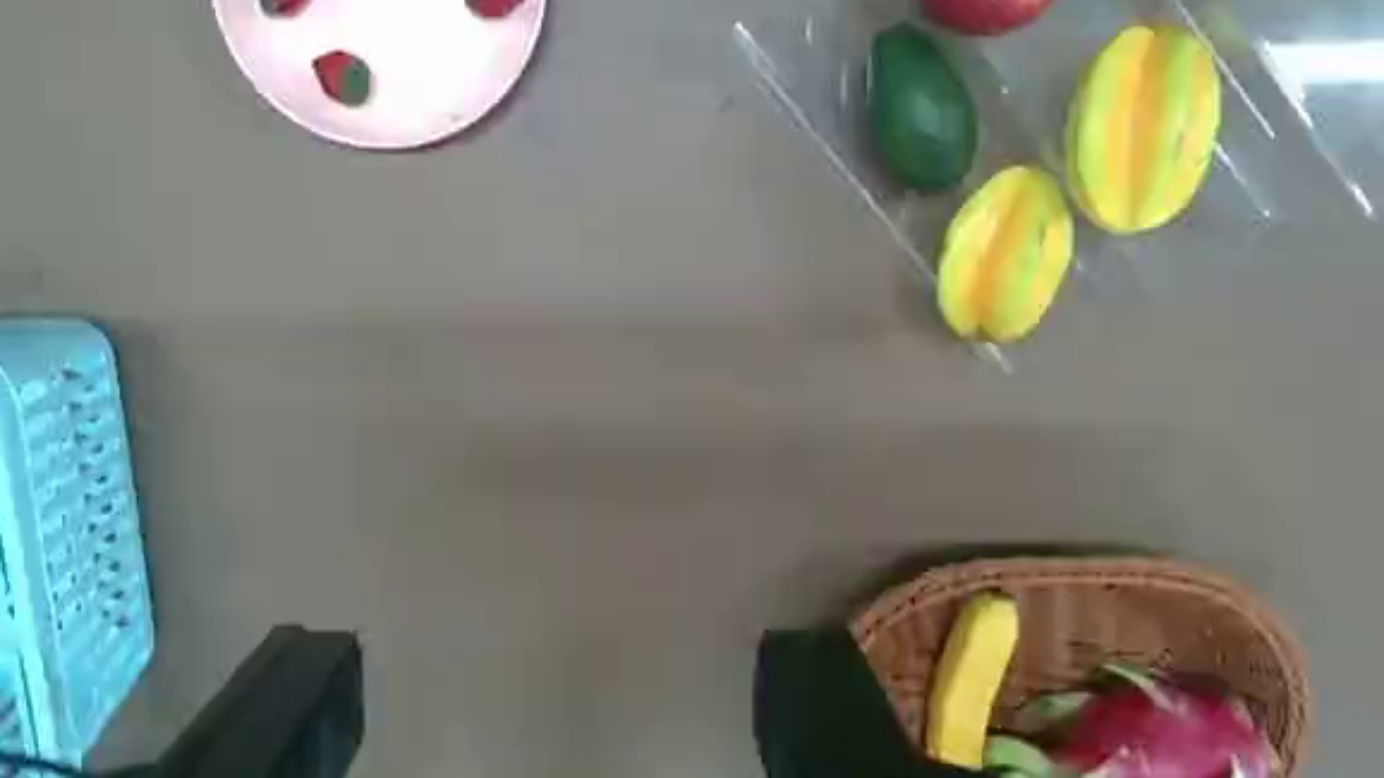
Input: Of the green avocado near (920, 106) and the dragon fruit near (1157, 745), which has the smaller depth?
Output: the green avocado
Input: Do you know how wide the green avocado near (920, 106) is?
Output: 6.0 centimeters
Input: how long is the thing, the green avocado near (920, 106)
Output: 9.2 centimeters
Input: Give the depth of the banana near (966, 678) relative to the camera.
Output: 62.2 centimeters
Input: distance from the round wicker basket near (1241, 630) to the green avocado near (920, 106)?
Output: 43.2 centimeters
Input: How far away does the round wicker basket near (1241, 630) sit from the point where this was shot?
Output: 62.6 centimeters
